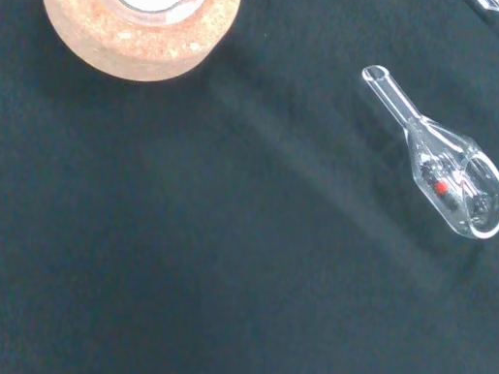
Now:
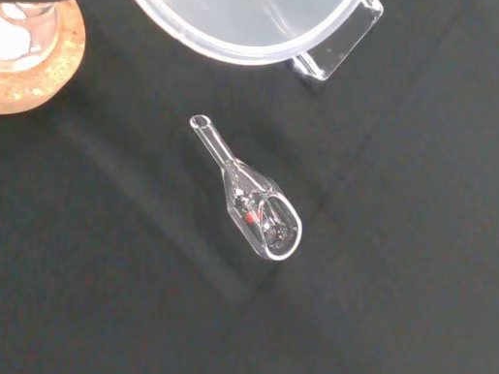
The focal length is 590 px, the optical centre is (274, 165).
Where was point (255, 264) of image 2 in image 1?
[451, 245]
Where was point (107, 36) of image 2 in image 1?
out of view
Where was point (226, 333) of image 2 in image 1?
[426, 330]
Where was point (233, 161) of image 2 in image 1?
[420, 119]
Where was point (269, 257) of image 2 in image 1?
[474, 234]
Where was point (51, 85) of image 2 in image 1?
[210, 38]
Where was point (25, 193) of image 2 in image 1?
[187, 171]
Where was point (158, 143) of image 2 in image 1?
[326, 104]
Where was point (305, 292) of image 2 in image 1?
out of view
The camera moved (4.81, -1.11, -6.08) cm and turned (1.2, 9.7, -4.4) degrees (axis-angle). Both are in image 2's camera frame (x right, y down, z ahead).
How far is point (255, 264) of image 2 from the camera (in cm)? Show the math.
Same point in image 1: (451, 245)
Lens distortion: small
Without the rotation = (451, 245) rotated by (-1.2, -9.7, 4.4) degrees = (340, 264)
Disparity in x = 340 - 255 = 85 px
Pixels from centre = 340 - 274 = 66 px
Depth = (focal length * move right - pixels from centre * move ahead) / disparity = (590 * 4.81 - 66 * (-6.08)) / 85 = (2837.9 - (-401.28)) / 85 = 3239.18 / 85 = 38.1 cm
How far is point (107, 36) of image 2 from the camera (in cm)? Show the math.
Same point in image 1: out of view, so can't triangulate
Depth ~ 35.0 cm
